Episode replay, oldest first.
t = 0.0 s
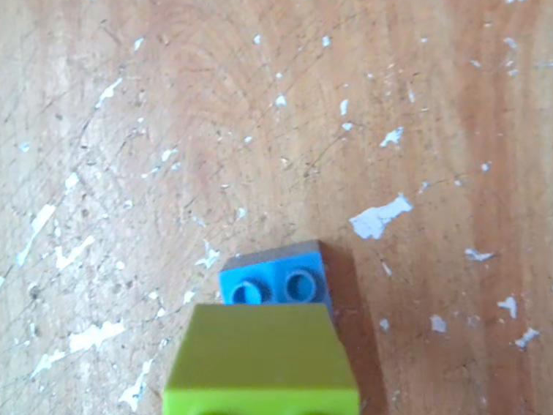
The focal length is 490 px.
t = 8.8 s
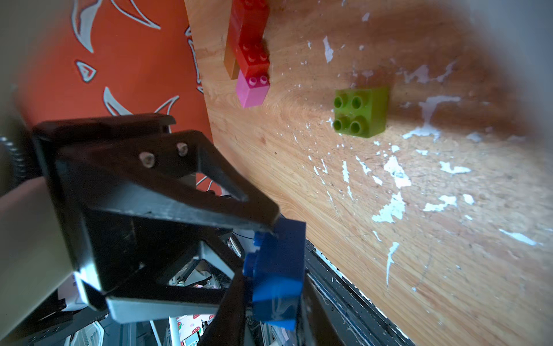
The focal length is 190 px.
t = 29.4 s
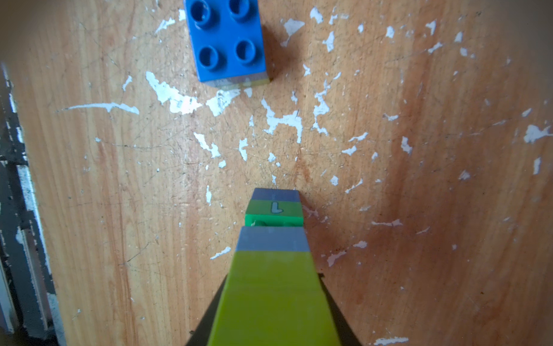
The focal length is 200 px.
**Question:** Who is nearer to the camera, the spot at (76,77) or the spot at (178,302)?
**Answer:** The spot at (76,77), I think.

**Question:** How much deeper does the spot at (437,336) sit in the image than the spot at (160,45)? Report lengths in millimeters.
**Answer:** About 51 mm further away.

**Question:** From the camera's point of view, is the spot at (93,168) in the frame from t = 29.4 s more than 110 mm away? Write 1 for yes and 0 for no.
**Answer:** 1

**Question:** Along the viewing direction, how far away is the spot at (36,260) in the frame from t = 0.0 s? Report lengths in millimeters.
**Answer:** It's about 173 mm away.

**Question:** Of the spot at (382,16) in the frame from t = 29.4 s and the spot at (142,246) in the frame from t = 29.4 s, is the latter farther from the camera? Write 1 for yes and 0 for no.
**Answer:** 1

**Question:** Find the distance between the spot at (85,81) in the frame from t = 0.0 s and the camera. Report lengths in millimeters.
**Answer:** Looks like 166 mm.

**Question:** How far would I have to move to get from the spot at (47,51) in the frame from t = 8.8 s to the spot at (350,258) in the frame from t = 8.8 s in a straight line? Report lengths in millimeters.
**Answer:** Approximately 724 mm.

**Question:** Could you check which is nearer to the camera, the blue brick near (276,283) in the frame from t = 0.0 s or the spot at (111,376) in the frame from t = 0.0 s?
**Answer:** Closer: the blue brick near (276,283) in the frame from t = 0.0 s

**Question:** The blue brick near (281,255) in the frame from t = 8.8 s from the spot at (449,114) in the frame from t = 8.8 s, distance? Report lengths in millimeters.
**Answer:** I get 121 mm.

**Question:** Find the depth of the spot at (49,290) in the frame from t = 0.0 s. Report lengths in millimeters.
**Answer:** Roughly 173 mm from the viewpoint.

